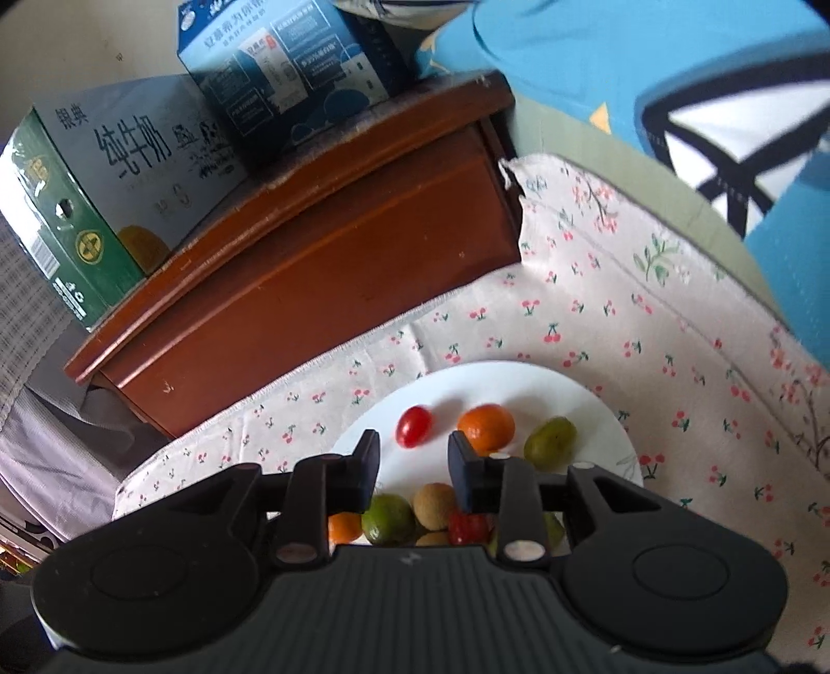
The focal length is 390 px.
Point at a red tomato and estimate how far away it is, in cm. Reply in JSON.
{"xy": [413, 425], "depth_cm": 23.8}
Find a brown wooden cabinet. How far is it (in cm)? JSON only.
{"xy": [322, 290], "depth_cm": 31.5}
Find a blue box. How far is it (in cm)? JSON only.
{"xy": [291, 68], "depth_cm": 35.9}
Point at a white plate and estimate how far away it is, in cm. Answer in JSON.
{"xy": [519, 369], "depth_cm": 23.7}
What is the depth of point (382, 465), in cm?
24.7
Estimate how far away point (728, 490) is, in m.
0.135
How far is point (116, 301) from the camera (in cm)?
26.2
